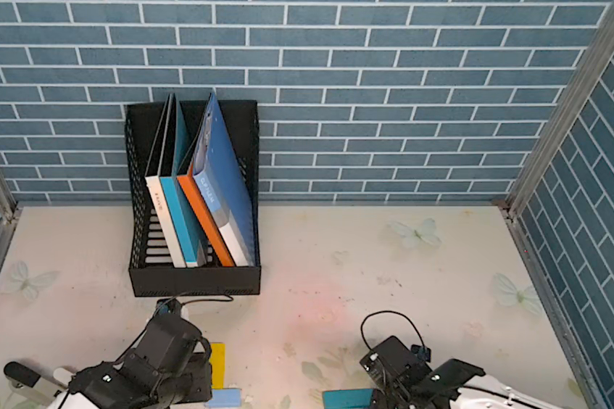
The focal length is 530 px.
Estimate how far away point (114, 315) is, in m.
1.07
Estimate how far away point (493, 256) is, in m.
1.16
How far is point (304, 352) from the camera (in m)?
1.00
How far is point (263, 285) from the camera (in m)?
1.09
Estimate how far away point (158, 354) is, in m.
0.62
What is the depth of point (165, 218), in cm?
91.2
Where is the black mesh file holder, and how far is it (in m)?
(150, 266), 1.097 m
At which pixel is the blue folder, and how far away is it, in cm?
(222, 181), 104.5 cm
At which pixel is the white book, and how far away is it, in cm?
(156, 188), 86.0 cm
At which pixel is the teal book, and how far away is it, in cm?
(181, 207), 89.8 cm
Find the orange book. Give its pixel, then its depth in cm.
(191, 188), 87.8 cm
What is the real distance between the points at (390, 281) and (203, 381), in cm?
53.4
